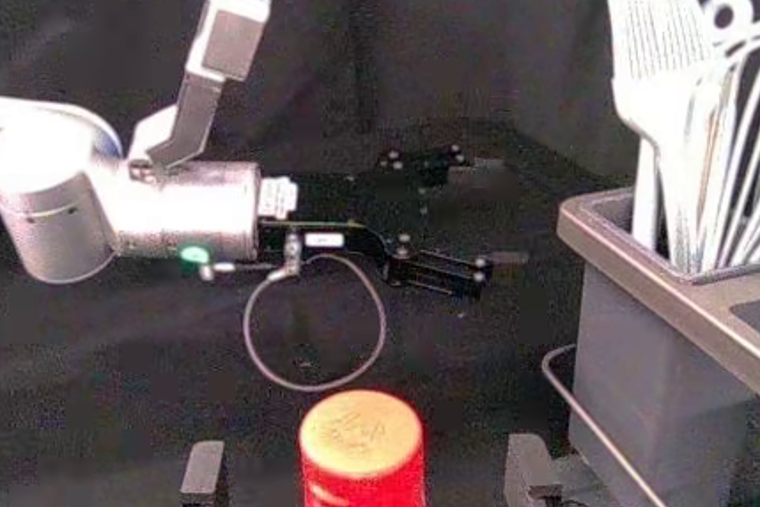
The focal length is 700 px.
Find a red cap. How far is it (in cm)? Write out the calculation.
Pixel: (362, 436)
Opposite edges: (304, 470), (423, 466)
Apparent size = √((423 - 304)² + (470 - 466)²) = 119 px
True size ≈ 2.7 cm
Distance from the camera = focal length × true size / apparent size = 700 × 2.7 / 119 = 15.9 cm
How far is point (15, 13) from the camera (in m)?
0.721
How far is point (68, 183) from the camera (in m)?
0.371
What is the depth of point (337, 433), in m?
0.164
